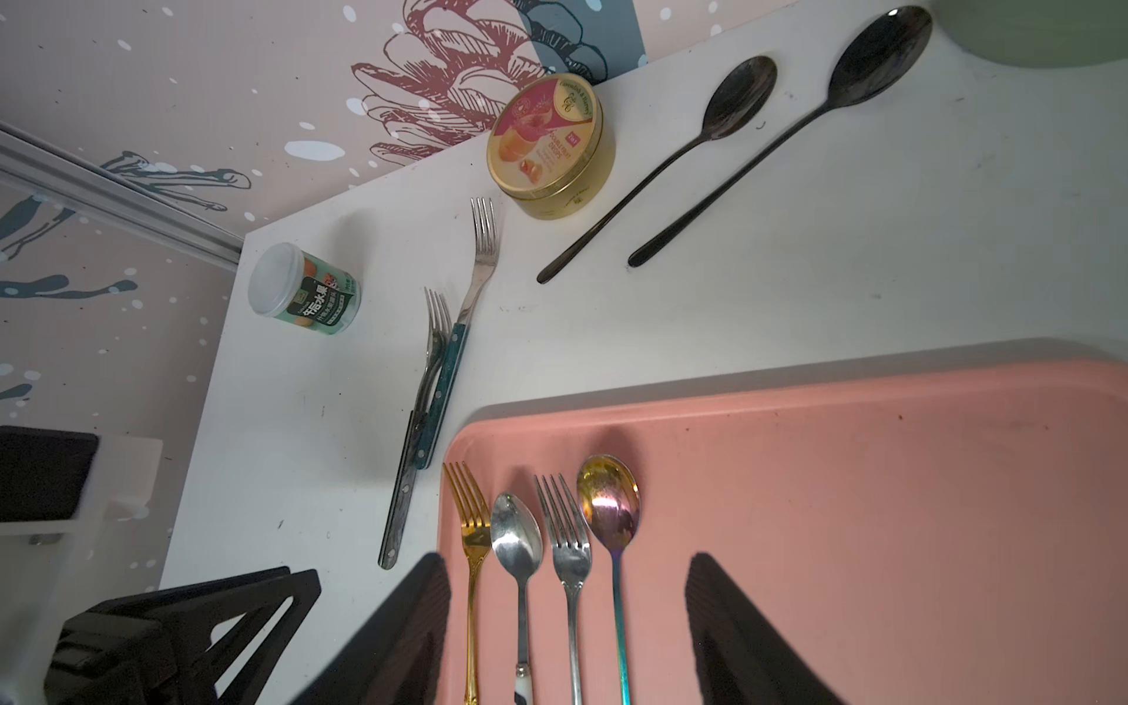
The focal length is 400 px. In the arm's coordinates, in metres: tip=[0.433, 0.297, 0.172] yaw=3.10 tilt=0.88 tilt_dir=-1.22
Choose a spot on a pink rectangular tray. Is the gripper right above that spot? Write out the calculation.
Pink rectangular tray: pixel (910, 512)
Where the gripper would land: (680, 526)
Offset right in the picture ~ 0.110 m
Offset up in the picture ~ 0.010 m
Picture right, in the arm's axes = (cos(yaw), sin(yaw)) = (cos(3.10), sin(3.10)) = (-0.999, 0.042)
Picture up, in the arm's axes = (-sin(yaw), cos(yaw)) = (-0.042, -0.999)
Move = offset right * picture right + offset up * picture up = 0.110 * (-0.999, 0.042) + 0.010 * (-0.042, -0.999) = (-0.110, -0.005) m
New position = tip + move = (0.433, 0.297) + (-0.110, -0.005) = (0.323, 0.292) m
Distance to move = sqrt((-0.110)**2 + (-0.005)**2) = 0.110 m
Lined up (within 0.02 m)? 0.110 >= 0.02, so no
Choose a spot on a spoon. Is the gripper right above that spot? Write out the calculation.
Spoon: pixel (883, 52)
Where the gripper would land: (680, 526)
Offset right in the picture ~ 0.146 m
Offset up in the picture ~ 0.253 m
Picture right, in the arm's axes = (cos(yaw), sin(yaw)) = (cos(3.10), sin(3.10)) = (-0.999, 0.042)
Picture up, in the arm's axes = (-sin(yaw), cos(yaw)) = (-0.042, -0.999)
Move = offset right * picture right + offset up * picture up = 0.146 * (-0.999, 0.042) + 0.253 * (-0.042, -0.999) = (-0.156, -0.247) m
New position = tip + move = (0.433, 0.297) + (-0.156, -0.247) = (0.277, 0.050) m
Distance to move = sqrt((-0.156)**2 + (-0.247)**2) = 0.292 m
Lined up (within 0.02 m)? 0.292 >= 0.02, so no
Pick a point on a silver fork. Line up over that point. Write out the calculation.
Silver fork: pixel (487, 245)
Where the gripper would land: (680, 526)
Offset right in the picture ~ -0.148 m
Offset up in the picture ~ 0.210 m
Picture right, in the arm's axes = (cos(yaw), sin(yaw)) = (cos(3.10), sin(3.10)) = (-0.999, 0.042)
Picture up, in the arm's axes = (-sin(yaw), cos(yaw)) = (-0.042, -0.999)
Move = offset right * picture right + offset up * picture up = -0.148 * (-0.999, 0.042) + 0.210 * (-0.042, -0.999) = (0.139, -0.216) m
New position = tip + move = (0.433, 0.297) + (0.139, -0.216) = (0.572, 0.081) m
Distance to move = sqrt(0.139**2 + (-0.216)**2) = 0.257 m
Lined up before the move (within 0.02 m)? 0.257 >= 0.02, so no
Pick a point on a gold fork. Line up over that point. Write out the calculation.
Gold fork: pixel (464, 486)
Where the gripper would land: (680, 526)
Offset right in the picture ~ -0.146 m
Offset up in the picture ~ 0.021 m
Picture right, in the arm's axes = (cos(yaw), sin(yaw)) = (cos(3.10), sin(3.10)) = (-0.999, 0.042)
Picture up, in the arm's axes = (-sin(yaw), cos(yaw)) = (-0.042, -0.999)
Move = offset right * picture right + offset up * picture up = -0.146 * (-0.999, 0.042) + 0.021 * (-0.042, -0.999) = (0.145, -0.027) m
New position = tip + move = (0.433, 0.297) + (0.145, -0.027) = (0.578, 0.270) m
Distance to move = sqrt(0.145**2 + (-0.027)**2) = 0.147 m
Lined up before the move (within 0.02 m)? 0.147 >= 0.02, so no
